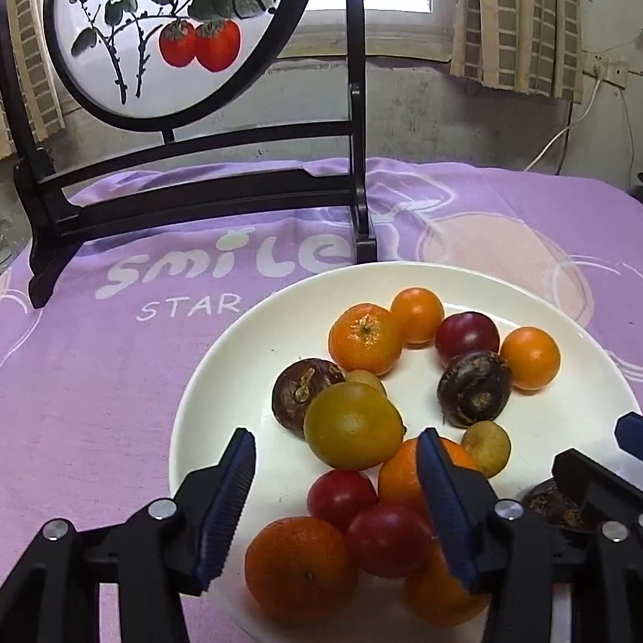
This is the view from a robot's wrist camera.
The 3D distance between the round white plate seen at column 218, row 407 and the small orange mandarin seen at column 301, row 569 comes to 10.5 cm.
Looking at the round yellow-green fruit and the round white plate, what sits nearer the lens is the round yellow-green fruit.
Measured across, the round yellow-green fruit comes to 3.7 cm.
